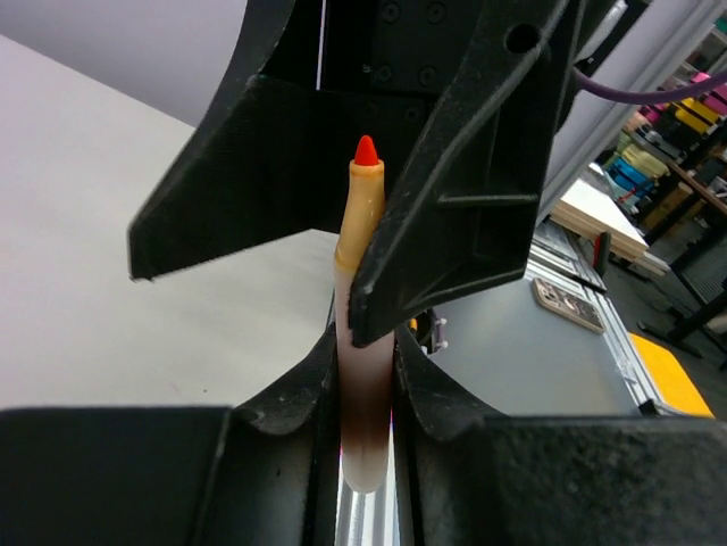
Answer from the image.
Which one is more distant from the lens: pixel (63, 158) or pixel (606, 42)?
pixel (63, 158)
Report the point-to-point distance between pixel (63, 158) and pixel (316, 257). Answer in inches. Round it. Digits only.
12
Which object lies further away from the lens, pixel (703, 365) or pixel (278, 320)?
pixel (703, 365)
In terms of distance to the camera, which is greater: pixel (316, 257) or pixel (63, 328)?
pixel (316, 257)
